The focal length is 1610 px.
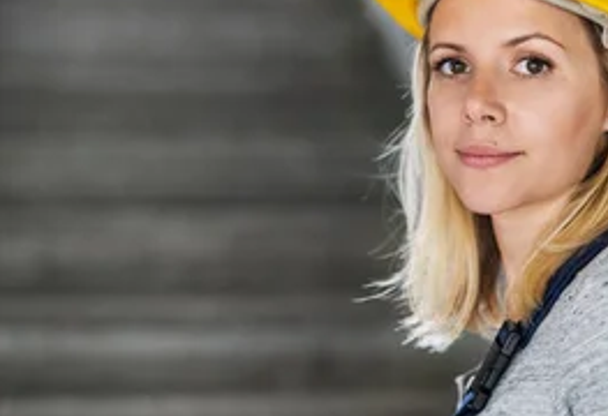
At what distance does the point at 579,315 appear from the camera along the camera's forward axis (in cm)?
123

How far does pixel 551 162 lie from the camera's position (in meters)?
1.41

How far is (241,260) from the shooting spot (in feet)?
12.2

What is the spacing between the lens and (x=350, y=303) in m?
3.55

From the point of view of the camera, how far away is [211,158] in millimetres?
4009

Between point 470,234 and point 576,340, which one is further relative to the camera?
point 470,234

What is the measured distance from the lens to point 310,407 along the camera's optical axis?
10.4ft

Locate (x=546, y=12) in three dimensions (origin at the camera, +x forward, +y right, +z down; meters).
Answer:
(1.41, 0.21, -0.17)

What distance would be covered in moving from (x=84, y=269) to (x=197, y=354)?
0.44m

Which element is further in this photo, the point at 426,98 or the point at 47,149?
the point at 47,149

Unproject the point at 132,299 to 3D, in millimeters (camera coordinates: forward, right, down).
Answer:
(3545, -372, 198)

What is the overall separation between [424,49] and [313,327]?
1923 mm

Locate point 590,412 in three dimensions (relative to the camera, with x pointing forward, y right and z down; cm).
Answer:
(117, 21, 15)

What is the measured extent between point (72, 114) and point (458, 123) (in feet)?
9.25

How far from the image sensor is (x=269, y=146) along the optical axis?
4.03m

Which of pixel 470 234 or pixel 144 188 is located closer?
pixel 470 234

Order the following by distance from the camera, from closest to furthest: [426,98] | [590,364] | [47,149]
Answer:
[590,364] < [426,98] < [47,149]

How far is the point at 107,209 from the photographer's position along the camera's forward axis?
147 inches

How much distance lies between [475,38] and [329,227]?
233 cm

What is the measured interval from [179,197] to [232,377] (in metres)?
0.72

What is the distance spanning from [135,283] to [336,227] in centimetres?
48

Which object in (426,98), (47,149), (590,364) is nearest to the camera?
(590,364)

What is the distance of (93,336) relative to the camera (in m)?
3.34
